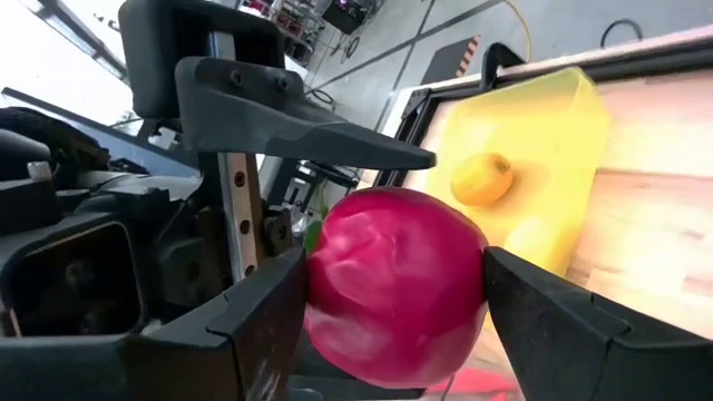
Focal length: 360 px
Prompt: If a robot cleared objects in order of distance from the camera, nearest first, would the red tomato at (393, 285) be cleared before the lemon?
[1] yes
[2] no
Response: 1

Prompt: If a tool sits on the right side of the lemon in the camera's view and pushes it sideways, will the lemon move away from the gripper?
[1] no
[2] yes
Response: 1

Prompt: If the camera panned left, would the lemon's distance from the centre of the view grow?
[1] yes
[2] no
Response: 1

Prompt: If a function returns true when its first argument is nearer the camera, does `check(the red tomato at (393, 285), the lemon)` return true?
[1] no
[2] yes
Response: 2

